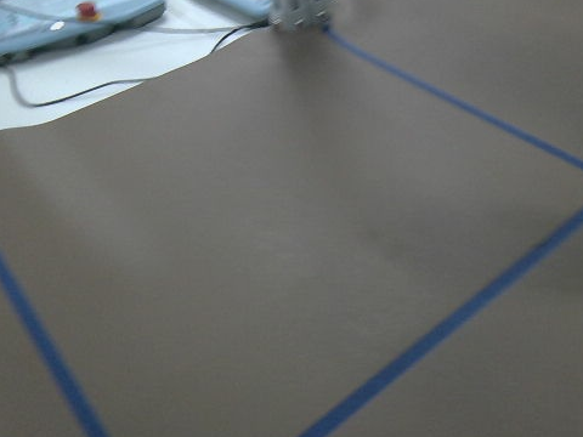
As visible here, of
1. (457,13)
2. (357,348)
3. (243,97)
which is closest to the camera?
(357,348)

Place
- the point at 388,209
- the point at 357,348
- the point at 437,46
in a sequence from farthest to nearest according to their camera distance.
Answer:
1. the point at 437,46
2. the point at 388,209
3. the point at 357,348

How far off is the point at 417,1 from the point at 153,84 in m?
0.361

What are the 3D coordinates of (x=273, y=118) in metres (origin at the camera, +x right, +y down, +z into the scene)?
(-0.017, -0.098, 0.556)

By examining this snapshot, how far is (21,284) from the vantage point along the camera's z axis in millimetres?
419

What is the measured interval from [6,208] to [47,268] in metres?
0.095

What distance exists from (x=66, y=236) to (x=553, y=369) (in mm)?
364

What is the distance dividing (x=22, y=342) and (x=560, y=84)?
0.529 metres

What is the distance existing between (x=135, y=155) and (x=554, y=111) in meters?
0.394

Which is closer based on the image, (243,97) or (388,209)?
(388,209)

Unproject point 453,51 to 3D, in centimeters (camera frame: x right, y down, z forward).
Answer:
(18.2, -18.7, 62.9)

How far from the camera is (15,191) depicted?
50.5 cm

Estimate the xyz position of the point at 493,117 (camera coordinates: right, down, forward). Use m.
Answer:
(0.190, -0.096, 0.524)

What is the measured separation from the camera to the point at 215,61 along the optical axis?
0.654 metres

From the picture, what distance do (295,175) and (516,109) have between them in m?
0.227

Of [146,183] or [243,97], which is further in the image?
[243,97]

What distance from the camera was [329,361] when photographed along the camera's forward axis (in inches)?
13.47

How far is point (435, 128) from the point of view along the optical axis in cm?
51.9

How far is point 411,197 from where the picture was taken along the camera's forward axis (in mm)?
450

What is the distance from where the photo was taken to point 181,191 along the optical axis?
483 mm

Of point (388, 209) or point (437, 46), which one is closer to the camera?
point (388, 209)

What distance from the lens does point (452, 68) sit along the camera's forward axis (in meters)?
0.600

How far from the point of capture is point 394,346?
0.344 meters
